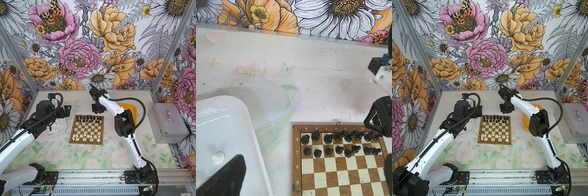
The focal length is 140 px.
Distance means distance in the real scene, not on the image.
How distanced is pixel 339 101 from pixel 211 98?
0.310 meters

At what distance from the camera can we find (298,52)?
0.473m

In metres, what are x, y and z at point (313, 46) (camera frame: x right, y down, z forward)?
(0.072, -0.176, 0.498)

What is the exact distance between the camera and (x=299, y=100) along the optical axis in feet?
1.301

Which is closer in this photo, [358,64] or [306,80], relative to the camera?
[306,80]

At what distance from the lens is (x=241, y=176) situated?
0.104m

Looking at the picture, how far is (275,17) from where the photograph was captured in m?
0.481

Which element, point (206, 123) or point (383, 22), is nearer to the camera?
point (206, 123)

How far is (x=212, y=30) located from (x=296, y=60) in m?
0.269

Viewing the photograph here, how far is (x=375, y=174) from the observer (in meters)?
0.322

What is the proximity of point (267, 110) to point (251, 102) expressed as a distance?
0.146 feet

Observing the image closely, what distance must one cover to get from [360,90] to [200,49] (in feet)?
1.573

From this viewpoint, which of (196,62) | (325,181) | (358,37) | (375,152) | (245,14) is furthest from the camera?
(358,37)

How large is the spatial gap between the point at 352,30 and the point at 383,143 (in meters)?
0.401

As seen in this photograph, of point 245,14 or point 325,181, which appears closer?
point 325,181

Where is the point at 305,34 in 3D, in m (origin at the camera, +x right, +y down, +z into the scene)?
(0.048, -0.234, 0.539)

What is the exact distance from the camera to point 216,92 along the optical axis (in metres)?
0.381

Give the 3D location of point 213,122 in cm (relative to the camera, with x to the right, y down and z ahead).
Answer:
(-16.7, 4.6, 34.2)

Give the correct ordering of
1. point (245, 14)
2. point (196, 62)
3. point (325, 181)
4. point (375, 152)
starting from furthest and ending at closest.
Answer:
point (245, 14)
point (196, 62)
point (375, 152)
point (325, 181)

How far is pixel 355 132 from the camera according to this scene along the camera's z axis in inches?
13.68

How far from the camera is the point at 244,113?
0.305 m

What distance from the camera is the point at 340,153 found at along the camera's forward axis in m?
0.329

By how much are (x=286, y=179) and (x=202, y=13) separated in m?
0.508
